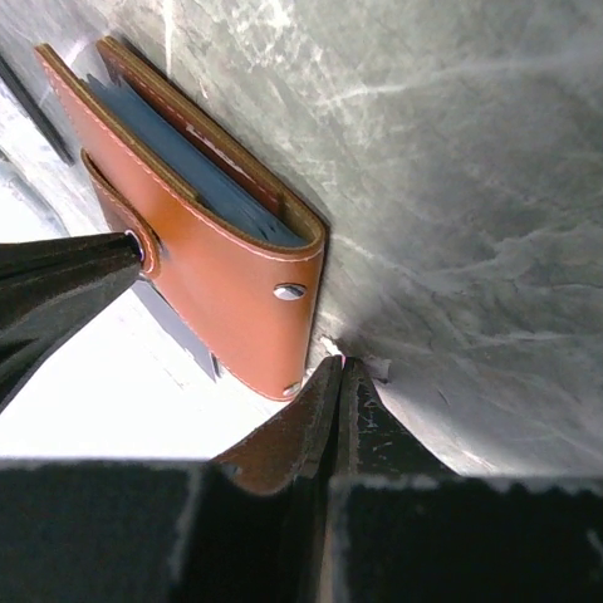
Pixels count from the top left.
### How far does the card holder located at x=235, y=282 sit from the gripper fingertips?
I'd put it at 1.6 in.

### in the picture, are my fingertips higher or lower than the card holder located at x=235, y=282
The fingertips are lower in the picture.

